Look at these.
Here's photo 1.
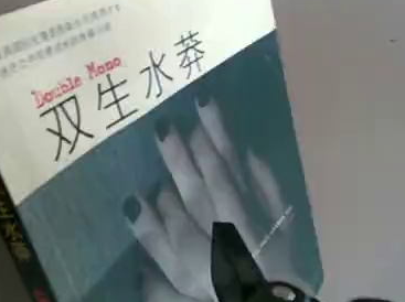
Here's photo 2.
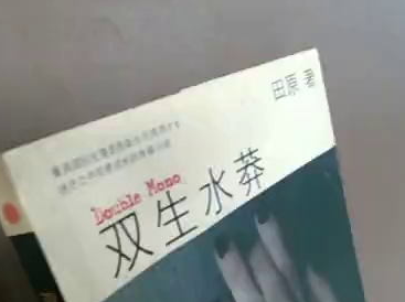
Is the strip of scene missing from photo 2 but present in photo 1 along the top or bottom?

Bottom

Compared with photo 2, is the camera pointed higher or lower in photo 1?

Lower

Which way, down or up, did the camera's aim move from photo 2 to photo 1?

Down

